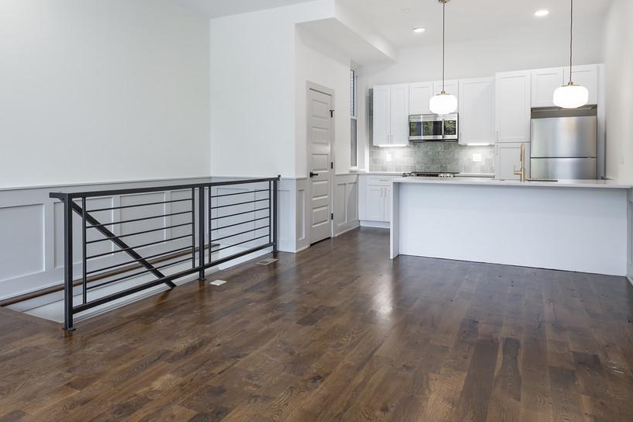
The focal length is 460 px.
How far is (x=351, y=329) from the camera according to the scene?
3171 millimetres

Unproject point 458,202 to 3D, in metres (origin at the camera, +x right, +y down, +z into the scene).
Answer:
(1.51, -0.12, 5.14)

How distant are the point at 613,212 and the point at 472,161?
296 centimetres

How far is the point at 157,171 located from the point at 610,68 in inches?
215

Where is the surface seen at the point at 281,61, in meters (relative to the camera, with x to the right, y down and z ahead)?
(-0.43, -1.79, 5.28)

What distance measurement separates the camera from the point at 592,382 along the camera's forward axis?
2581mm

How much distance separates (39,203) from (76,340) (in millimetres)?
1513

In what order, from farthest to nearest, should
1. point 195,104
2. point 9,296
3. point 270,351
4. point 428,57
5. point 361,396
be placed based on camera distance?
point 428,57, point 195,104, point 9,296, point 270,351, point 361,396

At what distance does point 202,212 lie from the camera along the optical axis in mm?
3899

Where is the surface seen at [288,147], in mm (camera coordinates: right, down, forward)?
(-352, -777, 5397)

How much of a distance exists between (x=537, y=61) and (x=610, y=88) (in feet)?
4.69

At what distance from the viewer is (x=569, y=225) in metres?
4.77

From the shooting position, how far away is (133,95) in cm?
457

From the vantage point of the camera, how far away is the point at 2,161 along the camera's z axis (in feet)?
11.3

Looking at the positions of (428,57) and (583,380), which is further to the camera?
(428,57)

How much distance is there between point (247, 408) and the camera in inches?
85.8

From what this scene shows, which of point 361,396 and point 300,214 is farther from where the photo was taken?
point 300,214

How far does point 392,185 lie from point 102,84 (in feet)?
10.4

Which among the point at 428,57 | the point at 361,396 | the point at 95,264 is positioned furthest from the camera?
the point at 428,57

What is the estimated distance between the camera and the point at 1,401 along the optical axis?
213 cm

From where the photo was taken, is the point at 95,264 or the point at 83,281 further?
the point at 95,264

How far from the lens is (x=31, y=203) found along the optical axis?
12.0 feet

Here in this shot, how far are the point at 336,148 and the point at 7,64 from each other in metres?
4.28
